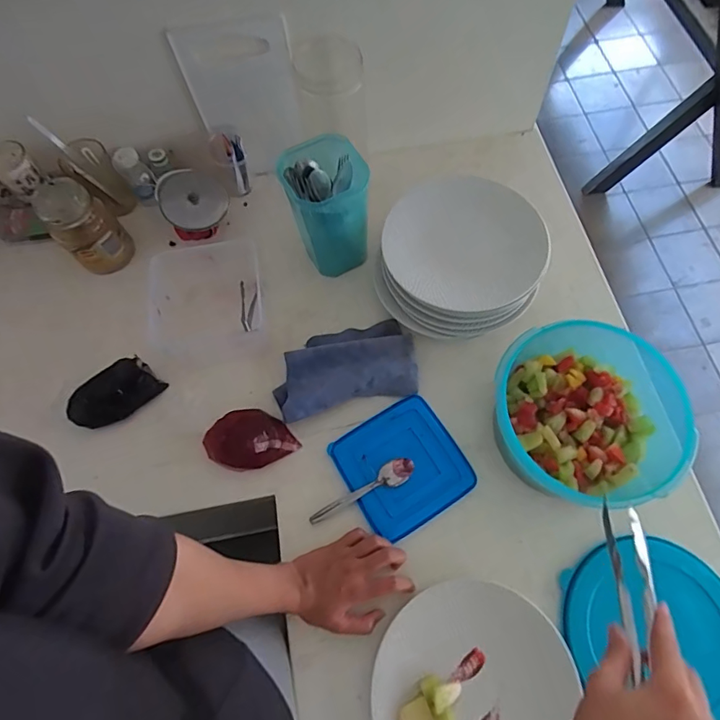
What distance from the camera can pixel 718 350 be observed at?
4.825 feet

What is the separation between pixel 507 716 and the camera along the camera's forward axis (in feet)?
1.589

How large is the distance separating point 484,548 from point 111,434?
48.3cm

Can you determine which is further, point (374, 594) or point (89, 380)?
point (89, 380)

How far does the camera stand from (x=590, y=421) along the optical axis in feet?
1.775

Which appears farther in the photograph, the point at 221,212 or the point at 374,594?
the point at 221,212

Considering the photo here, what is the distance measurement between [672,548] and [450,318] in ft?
1.188

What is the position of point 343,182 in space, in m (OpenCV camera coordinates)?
(-0.021, -0.231, 0.598)

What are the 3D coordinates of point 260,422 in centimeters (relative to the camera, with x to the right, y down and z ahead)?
(-11.9, 7.5, 57.6)

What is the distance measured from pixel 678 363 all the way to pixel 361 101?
1.346 meters

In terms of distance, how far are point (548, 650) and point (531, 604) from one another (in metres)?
0.045

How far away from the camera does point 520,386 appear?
0.568m

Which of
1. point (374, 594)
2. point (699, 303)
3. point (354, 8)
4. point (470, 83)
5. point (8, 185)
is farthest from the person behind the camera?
point (699, 303)

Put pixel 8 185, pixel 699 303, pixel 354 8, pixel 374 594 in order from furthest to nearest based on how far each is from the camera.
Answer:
pixel 699 303
pixel 8 185
pixel 354 8
pixel 374 594

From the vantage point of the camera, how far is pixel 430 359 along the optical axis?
25.20 inches

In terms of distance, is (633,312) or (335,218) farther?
(633,312)

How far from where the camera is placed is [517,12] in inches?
25.31

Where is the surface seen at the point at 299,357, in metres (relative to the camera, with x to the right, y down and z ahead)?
(-0.079, -0.004, 0.624)

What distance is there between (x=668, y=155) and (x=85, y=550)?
7.598 ft

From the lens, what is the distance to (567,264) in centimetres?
68.8

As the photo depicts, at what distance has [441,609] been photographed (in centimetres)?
51.4

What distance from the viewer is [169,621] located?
335mm
